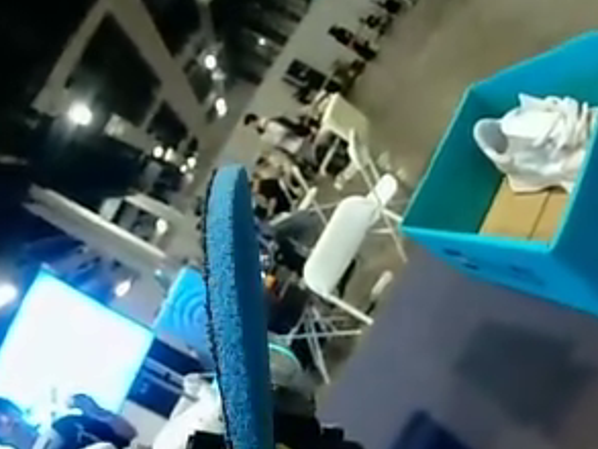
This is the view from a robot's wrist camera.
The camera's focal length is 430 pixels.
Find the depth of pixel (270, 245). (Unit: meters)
3.53 m
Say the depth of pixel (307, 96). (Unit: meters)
6.77 m
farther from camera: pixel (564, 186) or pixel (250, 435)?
pixel (564, 186)
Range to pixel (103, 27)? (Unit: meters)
5.32 m
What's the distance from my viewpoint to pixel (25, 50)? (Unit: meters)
4.14 m
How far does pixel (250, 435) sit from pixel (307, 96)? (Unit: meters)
7.02 m
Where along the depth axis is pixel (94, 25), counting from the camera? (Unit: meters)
5.12 m
